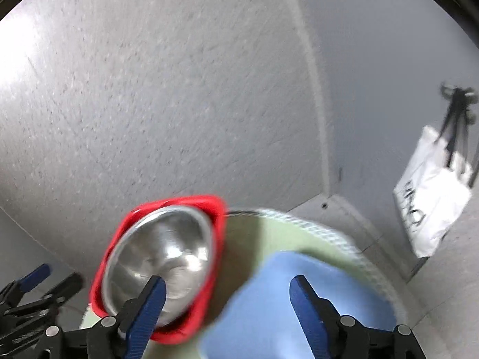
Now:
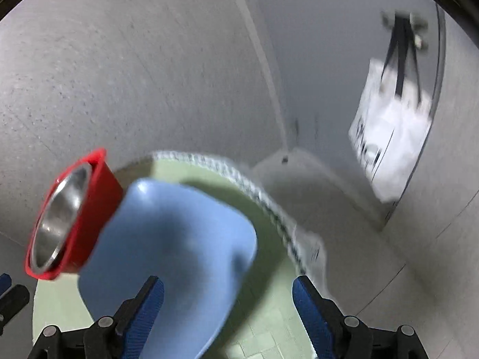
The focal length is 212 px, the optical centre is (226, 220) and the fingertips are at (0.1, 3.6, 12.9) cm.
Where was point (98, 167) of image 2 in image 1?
[222, 221]
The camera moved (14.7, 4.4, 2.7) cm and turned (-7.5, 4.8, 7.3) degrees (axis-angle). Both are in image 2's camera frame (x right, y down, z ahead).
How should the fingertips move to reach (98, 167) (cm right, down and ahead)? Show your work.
Same point in image 1: (222, 221)
Lens distortion: too large to triangulate
Depth by eye ≈ 24.8 cm
Right of the camera ≈ -17.7 cm
Down from the camera ≈ -7.3 cm
From the fingertips = (right, down, depth) - fingertips = (-17.7, -7.3, 24.8) - (0.1, 3.6, 12.9) = (-17.8, -10.9, 11.9) cm
Between the fingers? no
